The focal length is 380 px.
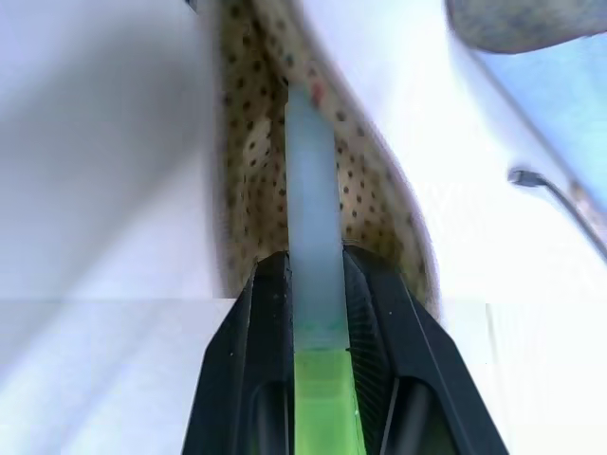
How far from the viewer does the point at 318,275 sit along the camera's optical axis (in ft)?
0.30

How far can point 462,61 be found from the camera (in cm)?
26.4

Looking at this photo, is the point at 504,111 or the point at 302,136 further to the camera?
the point at 504,111

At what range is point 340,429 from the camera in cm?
9.2

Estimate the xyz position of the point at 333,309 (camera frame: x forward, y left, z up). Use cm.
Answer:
(9.0, -0.8, -2.0)

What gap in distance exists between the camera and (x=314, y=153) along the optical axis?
103mm

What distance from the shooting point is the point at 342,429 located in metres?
0.09

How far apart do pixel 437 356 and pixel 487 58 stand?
0.926ft

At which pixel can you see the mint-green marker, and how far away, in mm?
(314, 237), 95 mm

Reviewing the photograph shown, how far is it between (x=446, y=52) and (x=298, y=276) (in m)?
0.24

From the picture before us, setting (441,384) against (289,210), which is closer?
(441,384)

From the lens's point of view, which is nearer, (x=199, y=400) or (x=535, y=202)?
(x=199, y=400)

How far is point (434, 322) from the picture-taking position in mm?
67

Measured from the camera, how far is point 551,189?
0.30m

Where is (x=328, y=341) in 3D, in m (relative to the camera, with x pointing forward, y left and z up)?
(0.089, -0.007, -0.027)

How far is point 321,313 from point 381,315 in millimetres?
25

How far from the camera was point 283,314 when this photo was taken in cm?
6.7
